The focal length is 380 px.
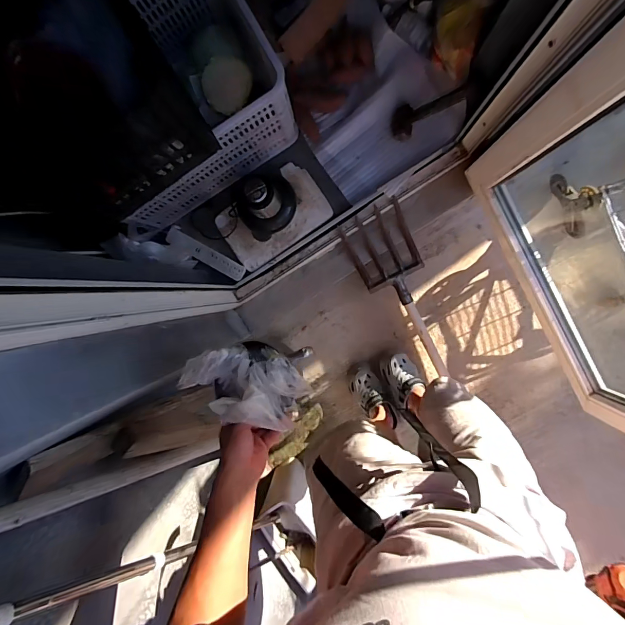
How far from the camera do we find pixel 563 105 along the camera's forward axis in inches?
24.78

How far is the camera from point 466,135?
3.349ft

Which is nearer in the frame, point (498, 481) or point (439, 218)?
point (498, 481)

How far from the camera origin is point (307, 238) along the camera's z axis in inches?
44.63

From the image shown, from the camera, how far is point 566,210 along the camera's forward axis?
1.166m

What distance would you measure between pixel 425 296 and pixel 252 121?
0.734 m

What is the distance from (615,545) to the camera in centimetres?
126.9

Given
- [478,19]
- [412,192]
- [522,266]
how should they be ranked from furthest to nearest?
[412,192], [522,266], [478,19]

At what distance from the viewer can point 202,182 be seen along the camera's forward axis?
1.058 metres

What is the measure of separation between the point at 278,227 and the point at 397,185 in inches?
14.28

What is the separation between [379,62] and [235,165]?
0.491 m

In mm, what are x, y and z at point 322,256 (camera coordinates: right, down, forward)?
(29, -170, 1159)

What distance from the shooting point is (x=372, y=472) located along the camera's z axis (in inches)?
25.61

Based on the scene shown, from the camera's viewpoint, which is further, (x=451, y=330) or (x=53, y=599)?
(x=451, y=330)

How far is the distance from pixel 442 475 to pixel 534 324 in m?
0.900

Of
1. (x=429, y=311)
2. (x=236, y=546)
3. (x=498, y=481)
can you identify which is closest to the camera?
(x=236, y=546)

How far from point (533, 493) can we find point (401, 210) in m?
0.813

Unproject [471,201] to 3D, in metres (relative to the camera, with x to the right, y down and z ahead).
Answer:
(0.491, -0.344, 1.175)

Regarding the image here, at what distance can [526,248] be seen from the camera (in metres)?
1.011

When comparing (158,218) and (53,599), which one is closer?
(53,599)

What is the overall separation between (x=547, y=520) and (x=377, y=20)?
3.910 ft

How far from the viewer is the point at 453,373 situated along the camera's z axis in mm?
1260

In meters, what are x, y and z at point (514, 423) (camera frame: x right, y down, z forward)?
(0.664, 0.365, 1.246)
